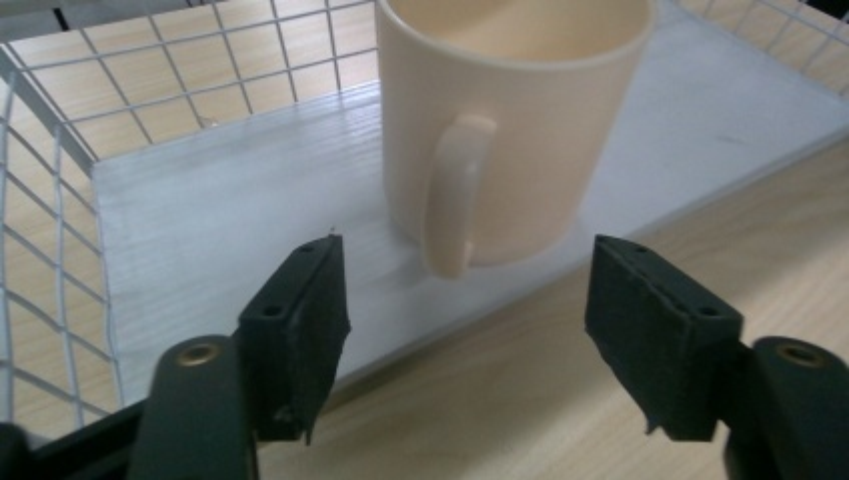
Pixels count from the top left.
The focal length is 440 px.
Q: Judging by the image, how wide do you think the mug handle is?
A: My estimate is 0.5 inches.
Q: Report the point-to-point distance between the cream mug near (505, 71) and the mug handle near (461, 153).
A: Roughly 0.9 inches in a straight line.
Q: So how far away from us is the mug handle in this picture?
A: 4.4 inches, roughly.
